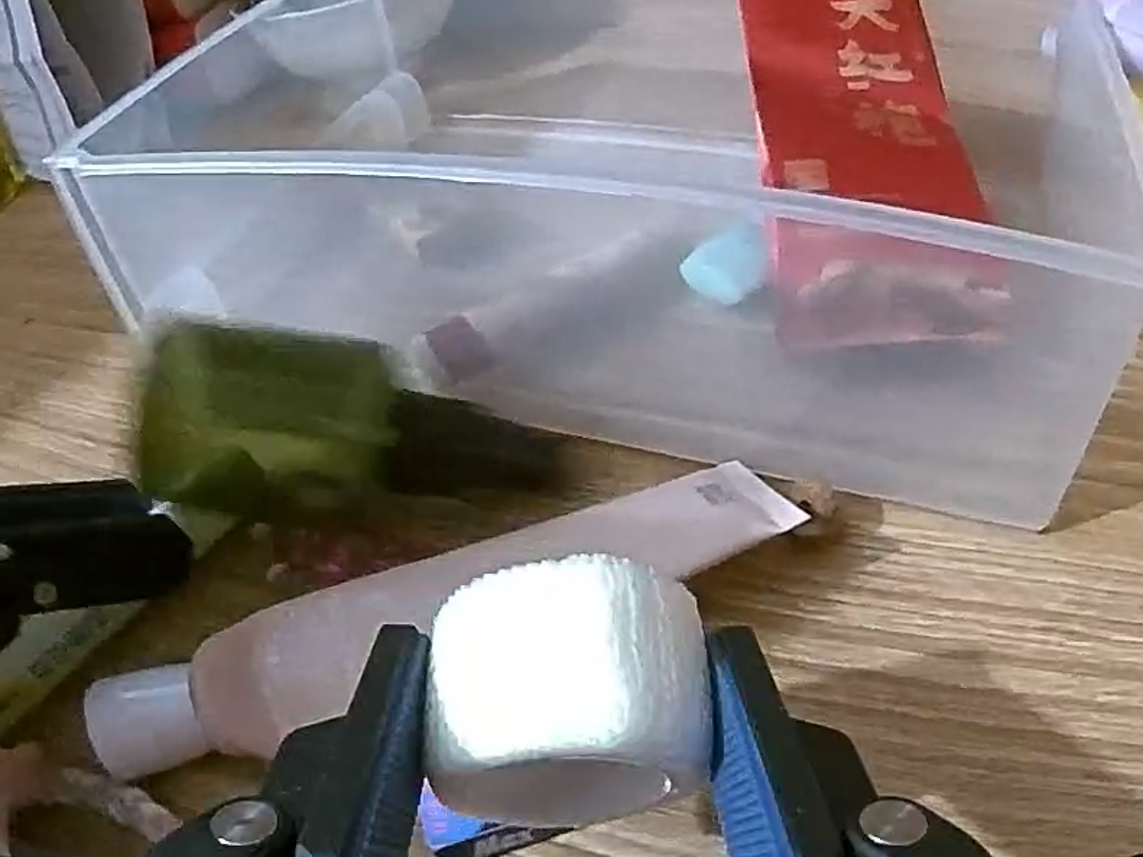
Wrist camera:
Suppose the camera sits at the origin with axes x right, y down, z forward. Where, in millimetres, is the tape roll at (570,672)? [1, 27, 99]
Tell me the coordinates of the red packet in the camera's frame of reference, where the axes are x right, y down, z forward, in millimetres. [78, -116, 227]
